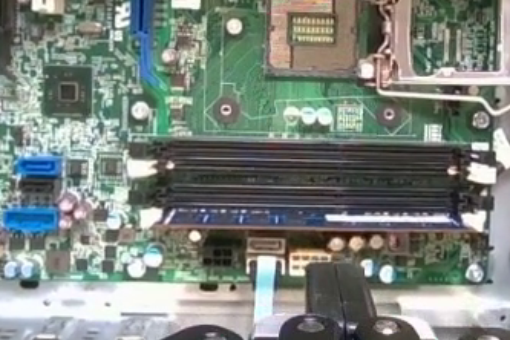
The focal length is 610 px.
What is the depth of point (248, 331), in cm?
29.4
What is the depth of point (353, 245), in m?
0.27
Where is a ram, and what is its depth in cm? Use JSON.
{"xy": [313, 216], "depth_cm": 26.6}
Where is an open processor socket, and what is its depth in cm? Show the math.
Position in the image: (313, 23)
Edge pixels: (268, 30), (356, 32)
Size in the image = sqrt((356 - 268)**2 + (32 - 30)**2) = 88 px
Actual size ~ 4.1 cm
Distance = focal length * actual size / size in the image = 610 * 4.1 / 88 = 28.4 cm
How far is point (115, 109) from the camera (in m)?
0.28
